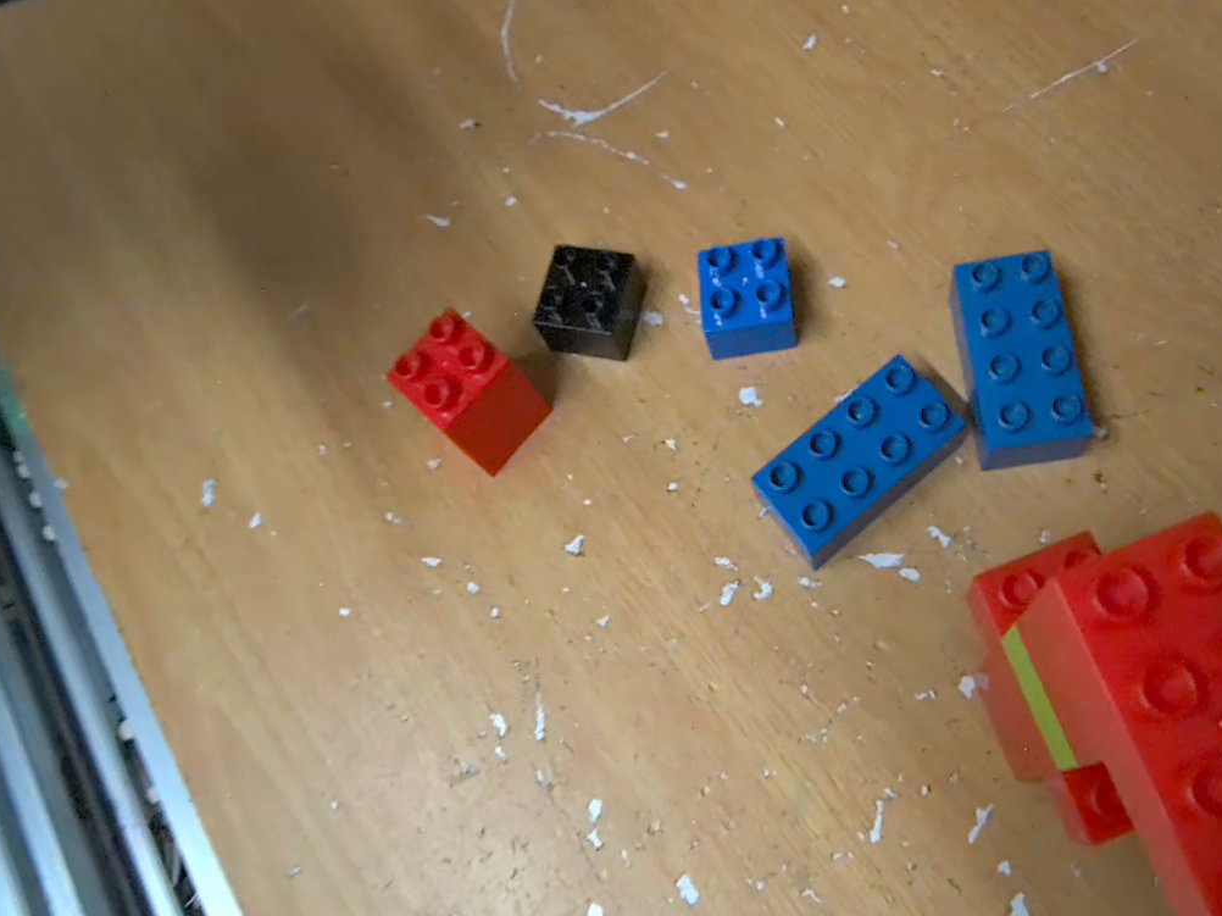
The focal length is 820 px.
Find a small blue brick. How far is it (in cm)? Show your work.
Pixel: (868, 451)
Edges: (783, 524), (940, 390)
Apparent size = √((940 − 783)² + (524 − 390)²) = 206 px
Real size ≈ 6.2 cm
Depth = focal length × real size / apparent size = 820 × 6.2 / 206 = 24.7 cm
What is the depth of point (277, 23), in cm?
38.9
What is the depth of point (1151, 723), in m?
0.137
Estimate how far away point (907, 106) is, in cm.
31.6
